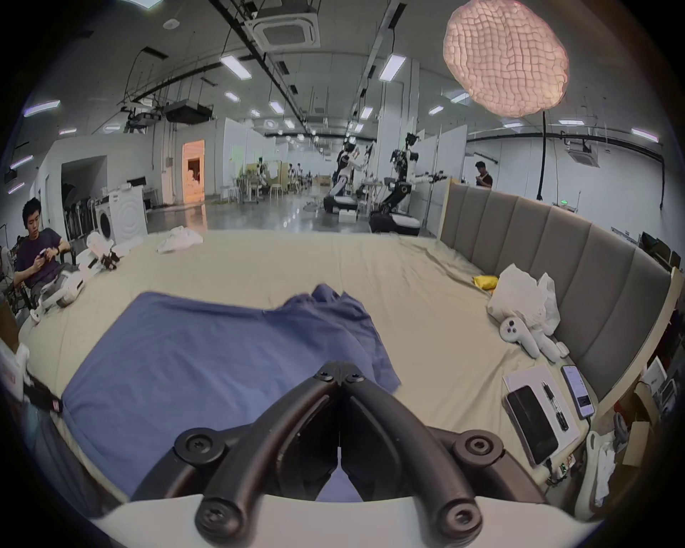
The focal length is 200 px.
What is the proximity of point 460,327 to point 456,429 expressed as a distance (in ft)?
0.862

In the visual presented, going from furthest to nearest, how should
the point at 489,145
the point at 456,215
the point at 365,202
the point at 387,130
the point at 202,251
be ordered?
the point at 489,145 → the point at 387,130 → the point at 365,202 → the point at 456,215 → the point at 202,251

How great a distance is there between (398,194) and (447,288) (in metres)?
2.234

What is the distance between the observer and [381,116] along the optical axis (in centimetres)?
456.5

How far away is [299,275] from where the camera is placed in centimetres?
58.2

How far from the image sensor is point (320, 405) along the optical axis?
71mm

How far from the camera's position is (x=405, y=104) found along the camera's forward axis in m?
4.288

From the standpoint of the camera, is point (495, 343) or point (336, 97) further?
point (336, 97)

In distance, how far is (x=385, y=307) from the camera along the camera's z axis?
48.0 cm

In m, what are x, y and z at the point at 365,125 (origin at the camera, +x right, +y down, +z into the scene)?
(0.787, -5.091, 5.669)

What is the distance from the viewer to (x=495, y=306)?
17.56 inches

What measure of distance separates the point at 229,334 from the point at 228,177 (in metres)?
7.093

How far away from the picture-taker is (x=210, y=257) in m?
0.650

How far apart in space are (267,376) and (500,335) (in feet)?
1.730

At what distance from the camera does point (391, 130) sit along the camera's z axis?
4698 mm

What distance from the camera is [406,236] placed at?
1.069 m

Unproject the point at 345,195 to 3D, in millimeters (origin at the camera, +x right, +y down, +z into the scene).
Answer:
(67, -1688, 4114)

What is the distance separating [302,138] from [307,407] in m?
7.579

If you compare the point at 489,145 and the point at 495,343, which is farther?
the point at 489,145

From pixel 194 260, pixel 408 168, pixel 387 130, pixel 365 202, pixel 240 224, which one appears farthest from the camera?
pixel 387 130

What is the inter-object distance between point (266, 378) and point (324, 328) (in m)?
0.135

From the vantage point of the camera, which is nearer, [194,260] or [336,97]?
[194,260]

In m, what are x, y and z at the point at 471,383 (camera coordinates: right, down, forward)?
(0.229, 0.194, 0.279)
